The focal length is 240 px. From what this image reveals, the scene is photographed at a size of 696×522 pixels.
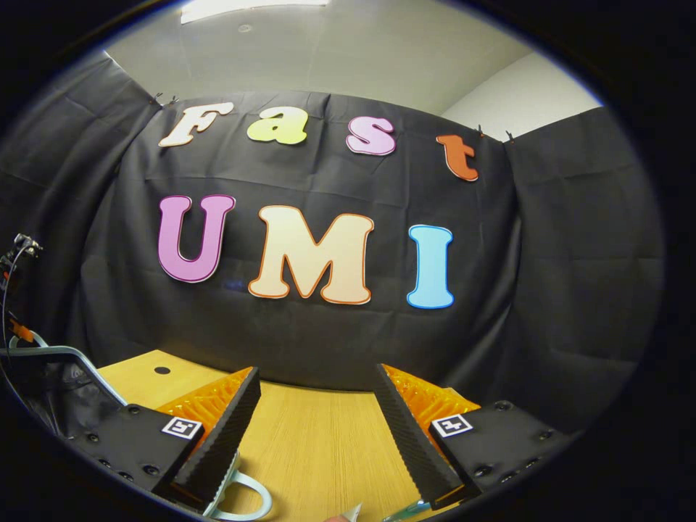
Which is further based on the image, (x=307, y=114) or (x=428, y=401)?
(x=307, y=114)

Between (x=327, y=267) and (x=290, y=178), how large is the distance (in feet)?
1.170

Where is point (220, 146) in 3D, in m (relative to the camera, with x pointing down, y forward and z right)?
(-0.496, 0.680, -0.462)

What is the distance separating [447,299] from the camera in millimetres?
773

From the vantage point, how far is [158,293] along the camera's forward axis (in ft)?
1.872

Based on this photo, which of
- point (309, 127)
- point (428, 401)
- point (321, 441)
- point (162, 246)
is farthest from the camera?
point (309, 127)

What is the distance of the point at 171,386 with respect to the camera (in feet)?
1.333

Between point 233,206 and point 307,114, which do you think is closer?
point 233,206

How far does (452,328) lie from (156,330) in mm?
1058

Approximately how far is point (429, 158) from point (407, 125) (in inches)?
8.35

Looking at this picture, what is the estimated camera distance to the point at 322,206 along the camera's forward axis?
28.81 inches

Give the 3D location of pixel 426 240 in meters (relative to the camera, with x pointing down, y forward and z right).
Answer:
(-0.083, 0.790, 0.280)

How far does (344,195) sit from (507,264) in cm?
76.8

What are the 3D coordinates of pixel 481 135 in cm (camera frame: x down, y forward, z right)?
(-77.2, 94.3, 76.0)

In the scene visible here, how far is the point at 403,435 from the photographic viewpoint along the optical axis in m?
0.081

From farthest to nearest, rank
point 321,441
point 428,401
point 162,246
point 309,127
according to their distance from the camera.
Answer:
point 309,127 > point 162,246 > point 321,441 > point 428,401

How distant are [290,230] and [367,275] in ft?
0.953

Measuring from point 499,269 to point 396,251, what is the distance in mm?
499

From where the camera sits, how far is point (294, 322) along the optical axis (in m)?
0.671

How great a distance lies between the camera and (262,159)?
0.711 meters

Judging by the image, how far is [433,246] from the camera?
0.791 metres

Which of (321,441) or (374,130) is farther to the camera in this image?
(374,130)

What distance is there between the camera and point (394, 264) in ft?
2.500
